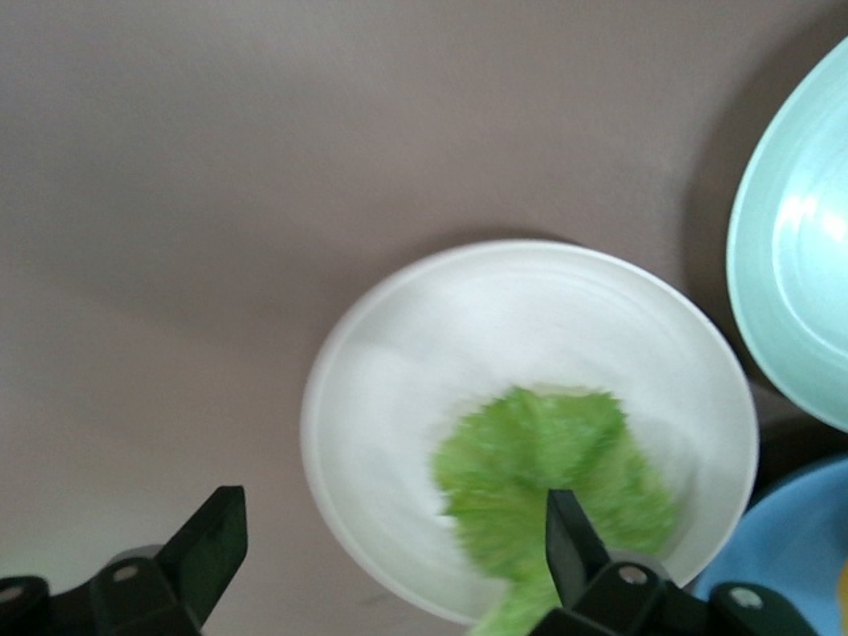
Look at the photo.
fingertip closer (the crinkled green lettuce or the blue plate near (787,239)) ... The crinkled green lettuce.
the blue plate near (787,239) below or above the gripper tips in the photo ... Above.
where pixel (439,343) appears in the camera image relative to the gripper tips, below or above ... Above.
